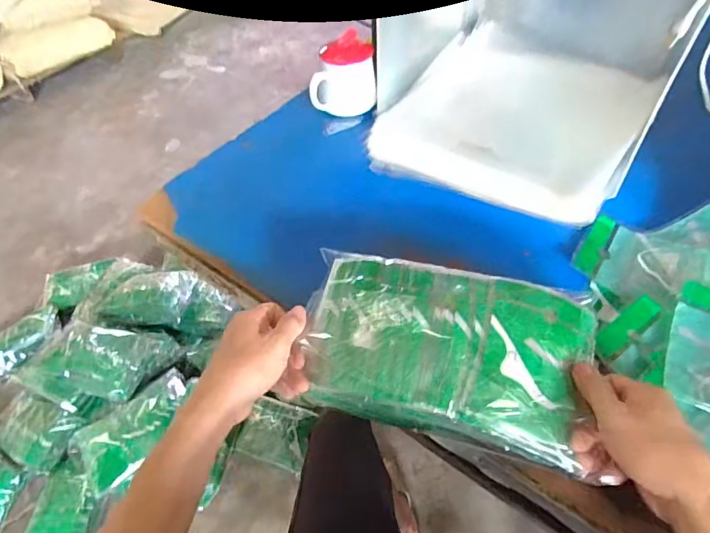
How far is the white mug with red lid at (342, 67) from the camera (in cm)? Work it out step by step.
Edges: (350, 27), (350, 117)
Real span ~ 14.5 cm
Span in pixels = 117 - 27 = 90 px
Focal length ~ 460 px
Distance from the camera = focal length * real span / span in pixels = 460 * 14.5 / 90 = 74.1 cm
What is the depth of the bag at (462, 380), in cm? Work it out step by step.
Edges: (309, 388), (622, 477)
Real span ~ 29.2 cm
Span in pixels = sqrt((622 - 309)**2 + (477 - 388)**2) = 325 px
Distance from the camera = focal length * real span / span in pixels = 460 * 29.2 / 325 = 41.3 cm
